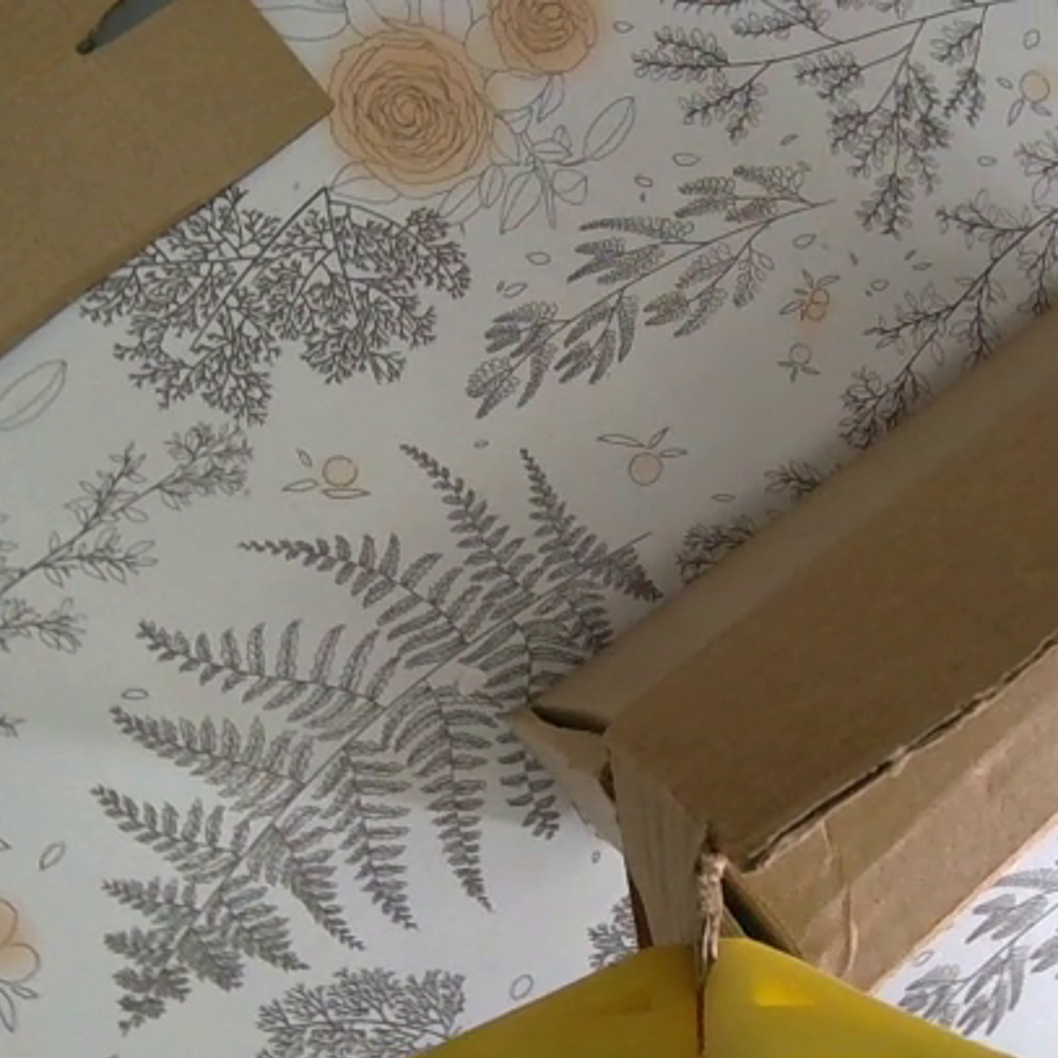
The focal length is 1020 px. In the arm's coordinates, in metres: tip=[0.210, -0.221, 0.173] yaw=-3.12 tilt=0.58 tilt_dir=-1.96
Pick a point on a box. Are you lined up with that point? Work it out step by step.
Box: pixel (27, 149)
Spot straight below the gripper: (536, 815)
Error right in the picture ~ -0.111 m
Error up in the picture ~ 0.149 m
Picture right, in the arm's axes = (cos(yaw), sin(yaw)) = (cos(-3.12), sin(-3.12)) = (-1.000, -0.022)
Picture up, in the arm's axes = (-sin(yaw), cos(yaw)) = (0.022, -1.000)
Move = error right * picture right + error up * picture up = -0.111 * (-1.000, -0.022) + 0.149 * (0.022, -1.000) = (0.114, -0.147) m
Target = tip + move = (0.210, -0.221) + (0.114, -0.147) = (0.324, -0.368) m
Length of the move = sqrt(0.114**2 + (-0.147)**2) = 0.186 m
Lined up (within 0.02 m)? 0.186 >= 0.02, so no
